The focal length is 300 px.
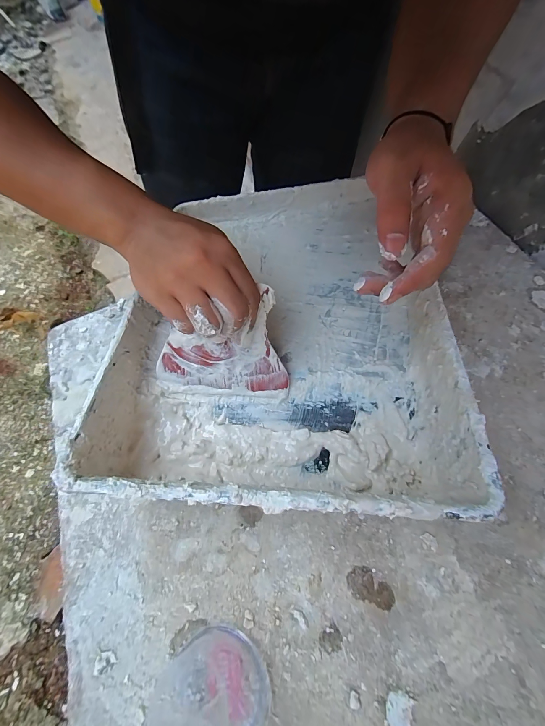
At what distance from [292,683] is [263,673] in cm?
2.1

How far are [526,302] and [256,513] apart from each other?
343mm

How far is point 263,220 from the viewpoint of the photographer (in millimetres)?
390

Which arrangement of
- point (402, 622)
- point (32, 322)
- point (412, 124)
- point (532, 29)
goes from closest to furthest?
point (412, 124)
point (402, 622)
point (532, 29)
point (32, 322)

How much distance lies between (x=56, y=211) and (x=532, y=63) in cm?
44.8

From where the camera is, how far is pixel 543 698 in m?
0.192

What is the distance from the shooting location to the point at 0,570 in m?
0.796

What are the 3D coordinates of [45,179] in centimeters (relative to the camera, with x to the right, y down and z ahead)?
(-15.5, -12.5, 20.6)

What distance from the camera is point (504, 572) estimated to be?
0.726 feet

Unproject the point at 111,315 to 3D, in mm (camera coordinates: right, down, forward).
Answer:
(-195, -57, 364)

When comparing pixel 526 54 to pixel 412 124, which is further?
pixel 526 54

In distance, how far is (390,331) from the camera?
0.931 feet

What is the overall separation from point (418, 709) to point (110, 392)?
0.308 meters

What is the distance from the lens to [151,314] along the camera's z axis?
31.4cm

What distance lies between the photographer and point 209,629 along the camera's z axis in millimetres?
223

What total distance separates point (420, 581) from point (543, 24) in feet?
1.614

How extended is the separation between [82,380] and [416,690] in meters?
0.385

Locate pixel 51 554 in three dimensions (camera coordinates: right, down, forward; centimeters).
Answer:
(-57.6, 49.8, 78.4)

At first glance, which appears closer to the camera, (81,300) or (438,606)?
(438,606)

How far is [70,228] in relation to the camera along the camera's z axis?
0.719ft

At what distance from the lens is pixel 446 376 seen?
219 mm

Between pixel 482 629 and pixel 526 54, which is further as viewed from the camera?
pixel 526 54

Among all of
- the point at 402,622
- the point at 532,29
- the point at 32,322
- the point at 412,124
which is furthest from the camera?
the point at 32,322
